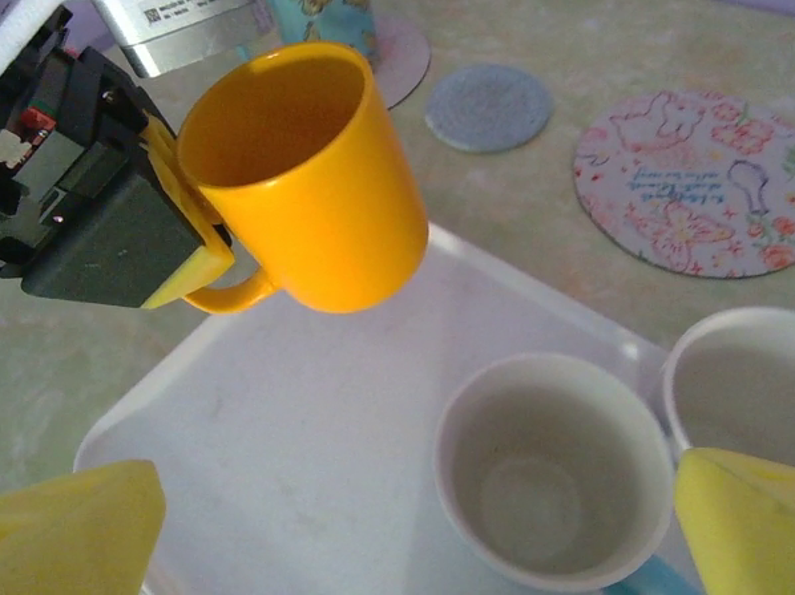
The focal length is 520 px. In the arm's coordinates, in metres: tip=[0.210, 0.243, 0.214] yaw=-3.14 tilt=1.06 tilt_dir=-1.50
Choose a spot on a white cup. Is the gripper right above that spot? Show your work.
White cup: at (551, 490)
Going straight down, the gripper lands at: (474, 585)
Error right in the picture: about 0.043 m
Error up in the picture: about 0.041 m
Picture right, in the arm's axes = (cos(yaw), sin(yaw)) = (cos(-3.14), sin(-3.14)) = (-1.000, -0.002)
Picture up, in the arm's axes = (-sin(yaw), cos(yaw)) = (0.002, -1.000)
Move = error right * picture right + error up * picture up = 0.043 * (-1.000, -0.002) + 0.041 * (0.002, -1.000) = (-0.043, -0.041) m
Goal = tip + move = (0.210, 0.243) + (-0.043, -0.041) = (0.167, 0.202) m
Length of the move = sqrt((-0.043)^2 + (-0.041)^2) = 0.059 m
Lined up (within 0.02 m)? 0.059 >= 0.02, so no
